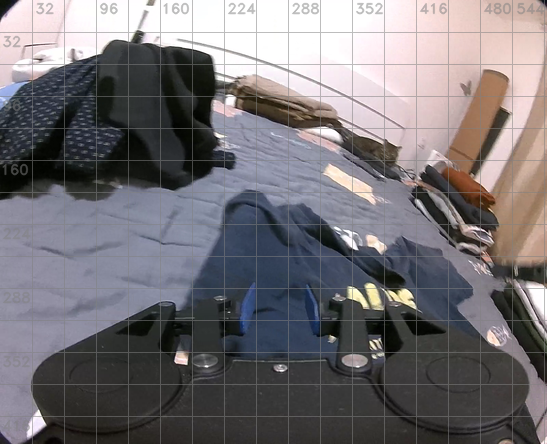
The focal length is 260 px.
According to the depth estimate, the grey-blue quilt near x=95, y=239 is 9.3 inches from the camera.
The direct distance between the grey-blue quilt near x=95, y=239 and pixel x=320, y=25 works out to 70.1 inches.
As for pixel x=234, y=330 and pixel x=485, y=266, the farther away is pixel x=485, y=266.
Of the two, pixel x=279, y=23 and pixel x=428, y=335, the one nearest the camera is pixel x=428, y=335.
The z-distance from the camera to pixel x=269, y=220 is 11.4 inches.
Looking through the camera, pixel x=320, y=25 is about 51.6 inches away.
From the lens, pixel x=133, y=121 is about 11.8 inches away.
